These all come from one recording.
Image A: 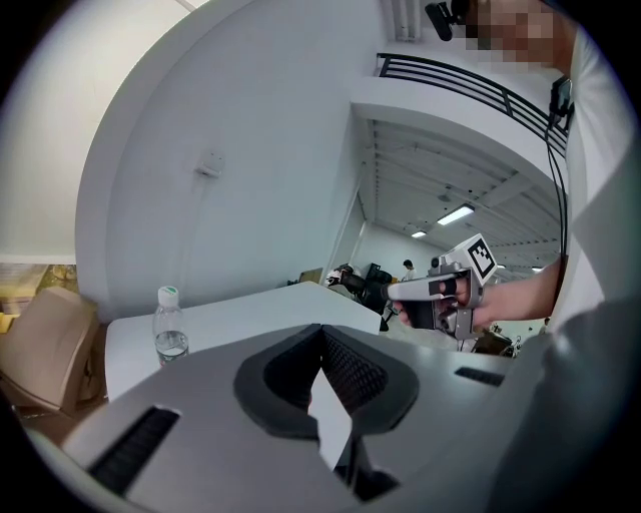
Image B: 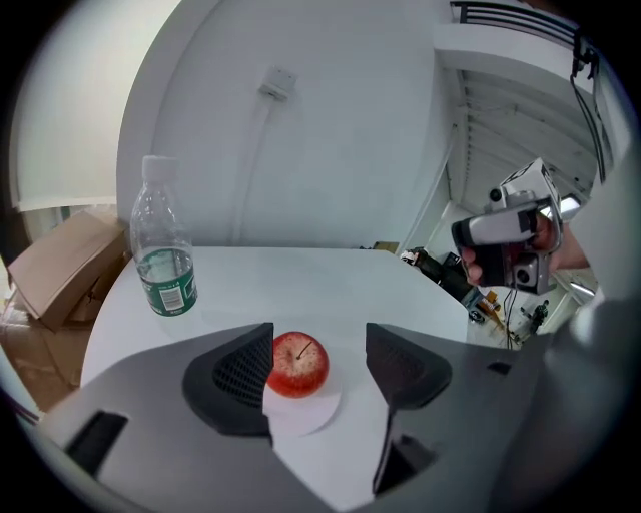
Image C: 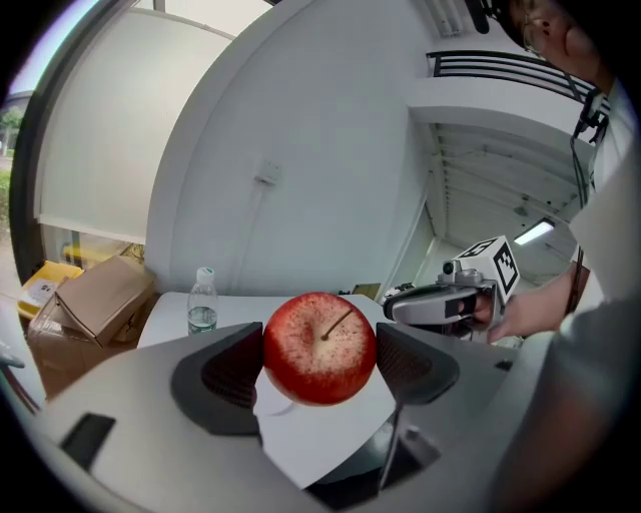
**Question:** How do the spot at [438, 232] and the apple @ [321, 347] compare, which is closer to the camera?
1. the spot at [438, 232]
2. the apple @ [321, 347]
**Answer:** 2. the apple @ [321, 347]

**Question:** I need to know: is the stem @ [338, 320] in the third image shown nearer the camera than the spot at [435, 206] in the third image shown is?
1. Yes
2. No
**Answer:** 1. Yes

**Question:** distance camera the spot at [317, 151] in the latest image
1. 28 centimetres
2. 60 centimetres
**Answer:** 2. 60 centimetres

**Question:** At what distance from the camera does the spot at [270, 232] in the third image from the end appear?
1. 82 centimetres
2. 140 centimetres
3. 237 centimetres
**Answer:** 1. 82 centimetres

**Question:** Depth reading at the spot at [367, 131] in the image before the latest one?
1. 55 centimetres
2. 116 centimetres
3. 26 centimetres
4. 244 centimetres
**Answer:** 1. 55 centimetres

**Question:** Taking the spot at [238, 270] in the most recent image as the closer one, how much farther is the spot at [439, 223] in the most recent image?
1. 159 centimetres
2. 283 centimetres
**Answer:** 2. 283 centimetres

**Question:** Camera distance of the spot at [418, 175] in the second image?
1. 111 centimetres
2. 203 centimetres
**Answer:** 1. 111 centimetres

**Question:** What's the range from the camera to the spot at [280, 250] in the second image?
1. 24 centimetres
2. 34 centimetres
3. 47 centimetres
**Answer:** 3. 47 centimetres

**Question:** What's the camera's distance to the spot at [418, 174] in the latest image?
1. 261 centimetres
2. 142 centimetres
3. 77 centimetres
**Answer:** 2. 142 centimetres

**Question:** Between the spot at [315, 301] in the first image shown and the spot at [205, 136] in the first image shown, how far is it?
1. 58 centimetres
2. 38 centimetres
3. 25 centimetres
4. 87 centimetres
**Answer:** 4. 87 centimetres

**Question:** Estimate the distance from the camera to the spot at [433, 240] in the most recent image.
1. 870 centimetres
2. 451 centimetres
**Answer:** 2. 451 centimetres

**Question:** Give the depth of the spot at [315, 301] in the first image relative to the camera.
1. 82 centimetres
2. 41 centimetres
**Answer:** 1. 82 centimetres

